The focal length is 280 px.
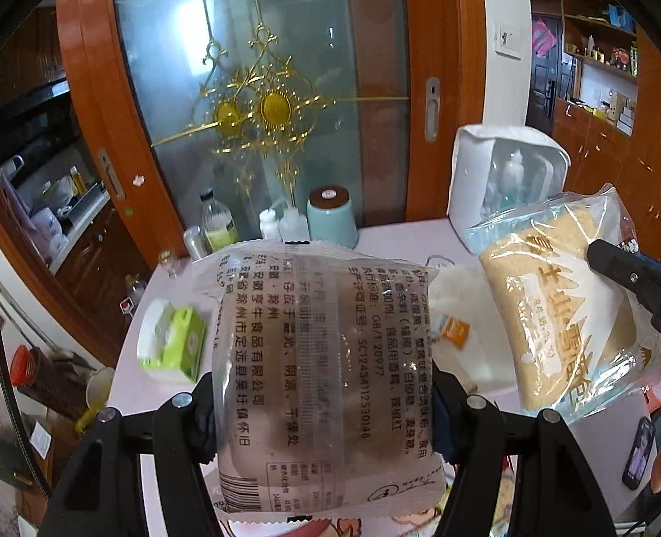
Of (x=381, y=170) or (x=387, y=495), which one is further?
(x=381, y=170)

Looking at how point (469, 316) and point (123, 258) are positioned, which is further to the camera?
point (123, 258)

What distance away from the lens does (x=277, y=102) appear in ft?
1.64

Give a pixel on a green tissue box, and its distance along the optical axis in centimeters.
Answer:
(175, 348), 41.2 centimeters

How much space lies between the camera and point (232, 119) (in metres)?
0.51

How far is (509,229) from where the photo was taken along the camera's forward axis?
0.15 meters

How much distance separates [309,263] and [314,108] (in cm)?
55.2

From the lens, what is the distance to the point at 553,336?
0.12 meters

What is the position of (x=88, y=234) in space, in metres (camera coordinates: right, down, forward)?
(-1.293, -0.197, 1.058)

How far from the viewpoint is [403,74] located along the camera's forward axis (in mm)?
485

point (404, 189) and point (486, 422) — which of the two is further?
point (404, 189)

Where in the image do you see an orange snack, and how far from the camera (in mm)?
(454, 330), 448 mm

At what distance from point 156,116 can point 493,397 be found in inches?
33.95

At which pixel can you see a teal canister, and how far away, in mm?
[330,216], 570 mm

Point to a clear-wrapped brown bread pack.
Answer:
[319,367]

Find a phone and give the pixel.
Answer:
(638, 452)

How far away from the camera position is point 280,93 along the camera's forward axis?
48.6 centimetres

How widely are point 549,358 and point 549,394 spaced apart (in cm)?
2.2

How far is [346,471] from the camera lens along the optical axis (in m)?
0.07

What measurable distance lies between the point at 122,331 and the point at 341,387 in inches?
65.79

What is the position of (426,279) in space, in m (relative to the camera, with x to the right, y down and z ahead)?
(0.035, 0.004, 0.099)

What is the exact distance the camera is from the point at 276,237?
61.8 centimetres
